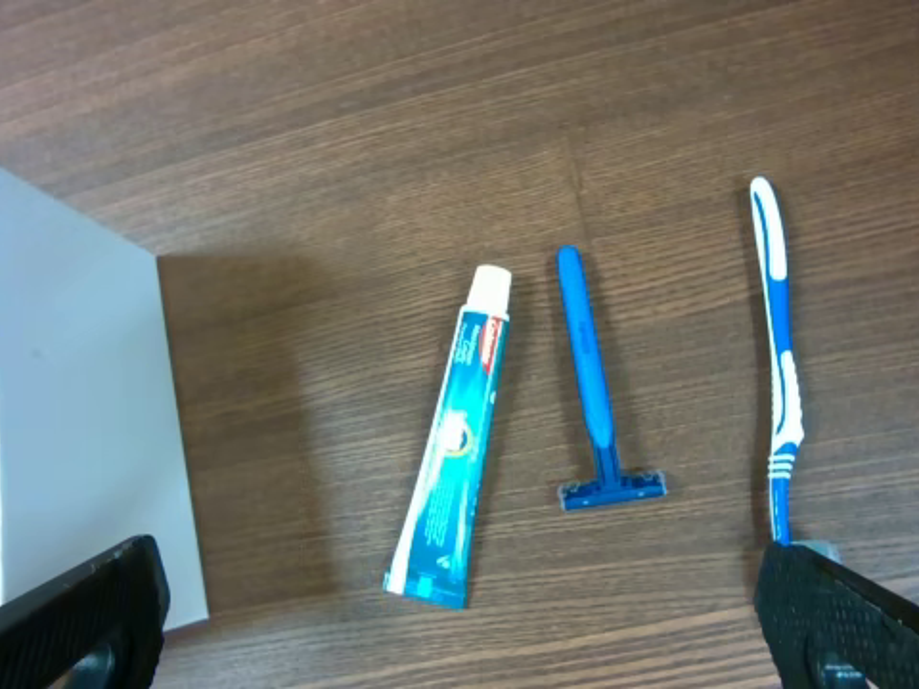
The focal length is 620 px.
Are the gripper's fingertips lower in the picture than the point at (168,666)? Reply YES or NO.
NO.
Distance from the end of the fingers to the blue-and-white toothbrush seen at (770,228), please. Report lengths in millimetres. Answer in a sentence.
From the end effector fingertips to the blue-and-white toothbrush seen at (770,228) it is 227 millimetres.
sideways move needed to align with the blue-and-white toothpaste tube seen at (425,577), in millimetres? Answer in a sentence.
The left/right displacement of the blue-and-white toothpaste tube seen at (425,577) relative to the tool tip is 22 millimetres left.
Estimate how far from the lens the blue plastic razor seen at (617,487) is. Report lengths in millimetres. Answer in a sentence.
The blue plastic razor seen at (617,487) is at a depth of 247 millimetres.
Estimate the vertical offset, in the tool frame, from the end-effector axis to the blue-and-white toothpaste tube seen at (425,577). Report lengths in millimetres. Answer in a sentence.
On the wrist cam picture, the blue-and-white toothpaste tube seen at (425,577) is away from where the fingers aim, vertically, by 123 millimetres down.
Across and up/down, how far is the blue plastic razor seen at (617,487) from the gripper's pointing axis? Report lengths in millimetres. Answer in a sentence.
It's 55 millimetres right and 84 millimetres down in the gripper's frame.
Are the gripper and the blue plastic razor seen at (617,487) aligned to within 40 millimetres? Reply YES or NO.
NO
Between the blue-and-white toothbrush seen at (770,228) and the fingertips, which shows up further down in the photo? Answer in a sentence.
The fingertips are further down in the photo.
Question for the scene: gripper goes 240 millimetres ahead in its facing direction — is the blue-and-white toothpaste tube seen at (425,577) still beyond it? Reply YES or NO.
NO
